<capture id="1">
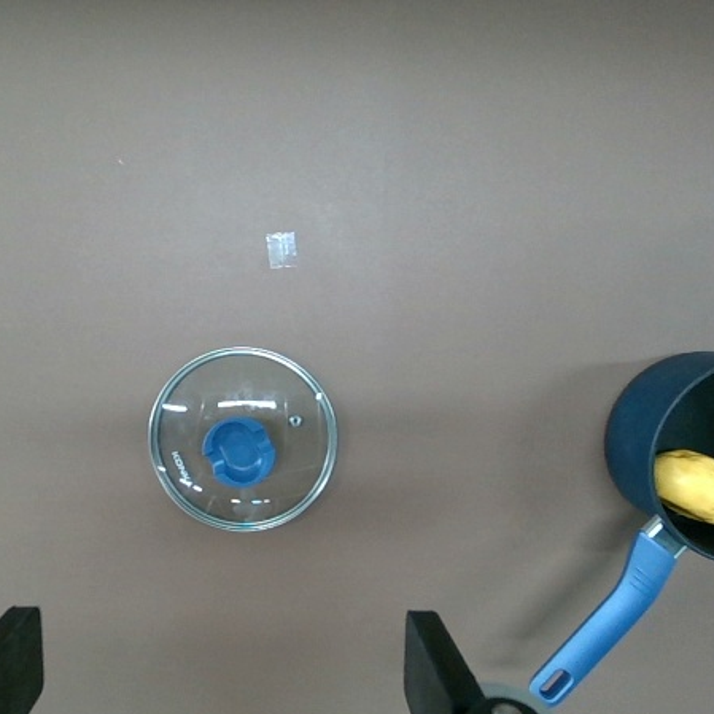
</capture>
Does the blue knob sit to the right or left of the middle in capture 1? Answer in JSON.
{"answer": "left"}
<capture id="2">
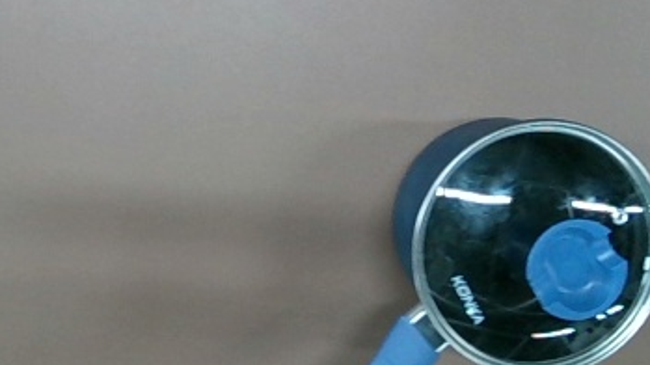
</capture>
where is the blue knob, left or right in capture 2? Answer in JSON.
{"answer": "right"}
